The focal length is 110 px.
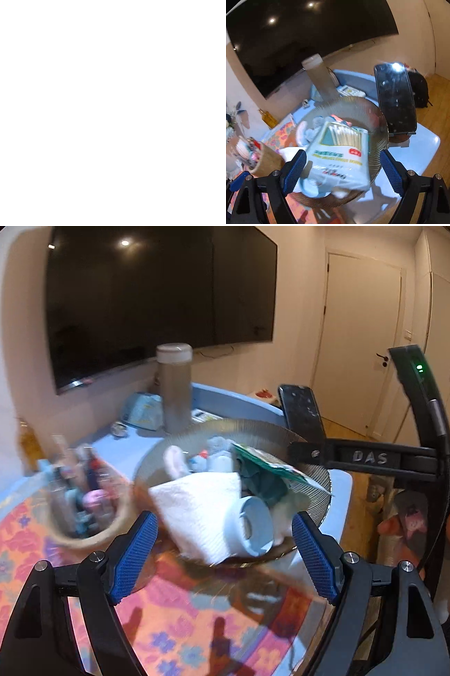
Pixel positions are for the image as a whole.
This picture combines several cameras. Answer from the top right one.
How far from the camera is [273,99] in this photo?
47.6 centimetres

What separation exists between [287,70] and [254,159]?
1.132 ft

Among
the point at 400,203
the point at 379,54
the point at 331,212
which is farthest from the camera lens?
the point at 379,54

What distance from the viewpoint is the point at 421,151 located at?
0.172 m

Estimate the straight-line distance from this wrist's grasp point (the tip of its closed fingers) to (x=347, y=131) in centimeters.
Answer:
6.9

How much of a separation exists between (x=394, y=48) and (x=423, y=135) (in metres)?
0.887

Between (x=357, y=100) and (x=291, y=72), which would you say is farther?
(x=291, y=72)

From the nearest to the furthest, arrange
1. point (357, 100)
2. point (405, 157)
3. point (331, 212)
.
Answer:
point (331, 212), point (405, 157), point (357, 100)

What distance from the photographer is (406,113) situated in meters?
0.184

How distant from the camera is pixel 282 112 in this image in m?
0.526

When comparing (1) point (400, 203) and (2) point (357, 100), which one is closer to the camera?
(1) point (400, 203)

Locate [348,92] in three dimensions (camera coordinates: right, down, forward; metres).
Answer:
(0.042, -0.078, 0.422)

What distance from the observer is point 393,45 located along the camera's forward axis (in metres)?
0.716

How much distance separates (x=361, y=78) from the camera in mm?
354

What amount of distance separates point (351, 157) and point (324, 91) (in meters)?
0.298

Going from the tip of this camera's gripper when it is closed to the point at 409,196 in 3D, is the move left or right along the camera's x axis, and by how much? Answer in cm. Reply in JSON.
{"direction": "right", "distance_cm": 3.6}

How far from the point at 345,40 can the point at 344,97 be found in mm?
345

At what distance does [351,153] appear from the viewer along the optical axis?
0.492 ft

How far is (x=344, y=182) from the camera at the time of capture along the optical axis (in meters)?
0.110

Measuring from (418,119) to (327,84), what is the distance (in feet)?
3.966

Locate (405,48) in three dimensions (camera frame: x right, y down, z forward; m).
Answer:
(0.690, -0.690, 0.805)

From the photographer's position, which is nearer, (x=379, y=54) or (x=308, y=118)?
(x=308, y=118)

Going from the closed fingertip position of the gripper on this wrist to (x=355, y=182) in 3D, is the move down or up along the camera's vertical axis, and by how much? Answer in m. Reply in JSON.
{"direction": "down", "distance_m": 0.037}

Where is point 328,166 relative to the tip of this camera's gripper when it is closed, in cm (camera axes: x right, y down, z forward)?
(-1.9, 2.4, 0.4)

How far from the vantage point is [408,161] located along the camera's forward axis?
17.4 centimetres

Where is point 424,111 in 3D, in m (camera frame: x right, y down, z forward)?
(1.119, -0.037, 1.047)

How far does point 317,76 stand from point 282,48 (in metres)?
0.200
